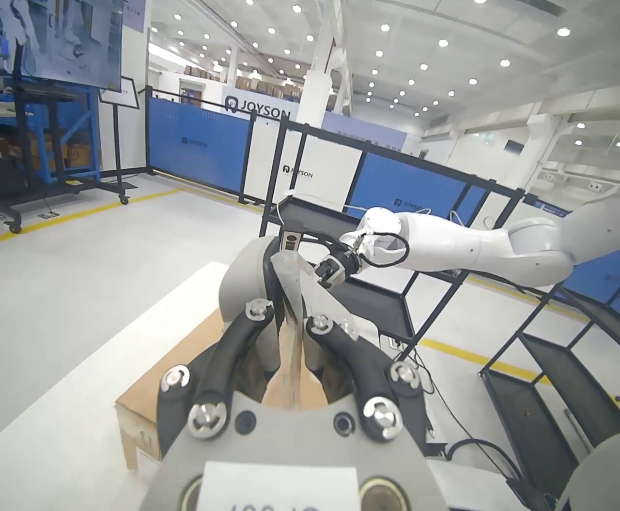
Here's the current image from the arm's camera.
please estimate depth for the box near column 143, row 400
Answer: 239 mm or so.
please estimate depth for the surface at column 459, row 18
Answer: 2751 mm or so.
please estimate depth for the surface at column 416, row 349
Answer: 1567 mm or so.
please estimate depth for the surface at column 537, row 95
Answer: 3269 mm or so.
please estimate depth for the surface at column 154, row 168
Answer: 3421 mm or so.
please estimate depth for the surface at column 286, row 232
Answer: 416 mm or so.
